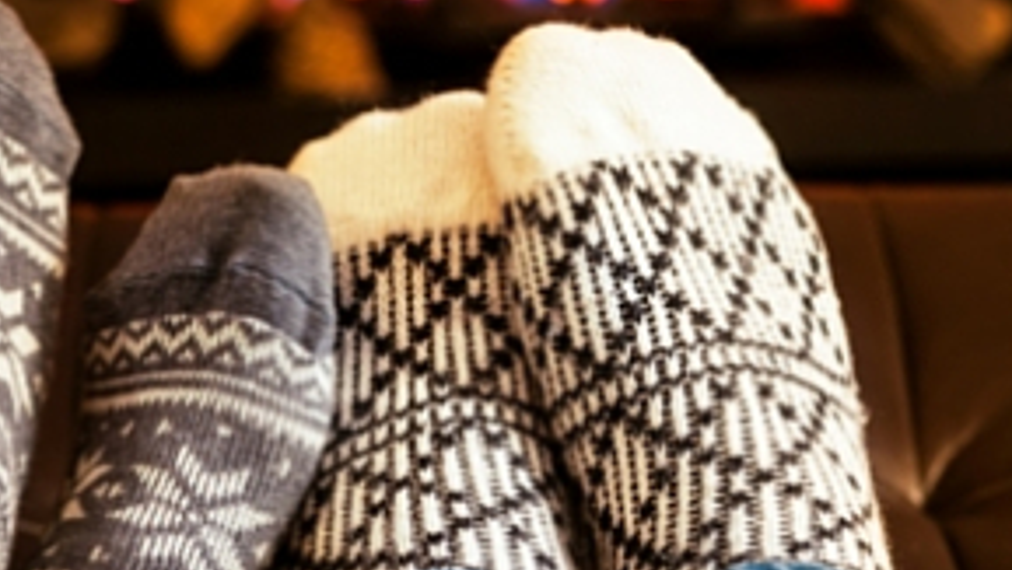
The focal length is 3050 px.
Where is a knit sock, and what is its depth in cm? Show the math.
Position in the image: (677, 326)
Edges: (586, 33), (747, 557)
Span in the image = √((747 − 586)² + (557 − 33)²) = 548 px
Actual span ≈ 19.1 cm
Depth = focal length × actual span ÷ span in the image = 3050 × 19.1 ÷ 548 = 106.3 cm
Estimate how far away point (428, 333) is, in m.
1.080
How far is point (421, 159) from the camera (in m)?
1.125
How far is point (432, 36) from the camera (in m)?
1.679
